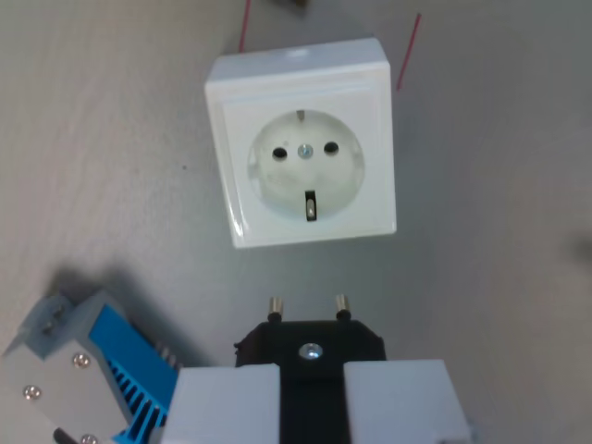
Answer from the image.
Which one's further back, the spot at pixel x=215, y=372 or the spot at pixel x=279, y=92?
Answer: the spot at pixel x=279, y=92
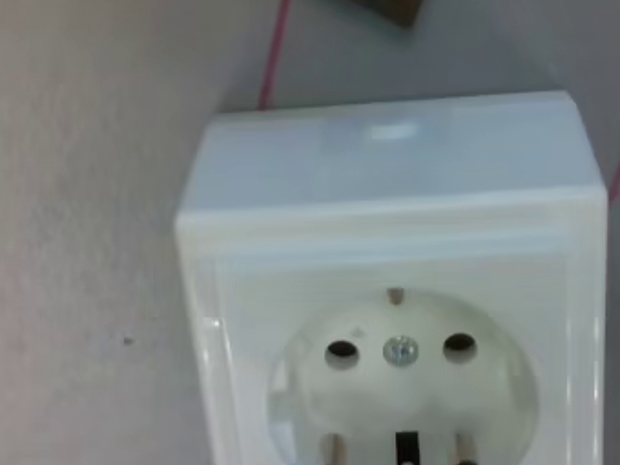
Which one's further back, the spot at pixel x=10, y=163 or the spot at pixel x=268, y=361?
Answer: the spot at pixel x=10, y=163
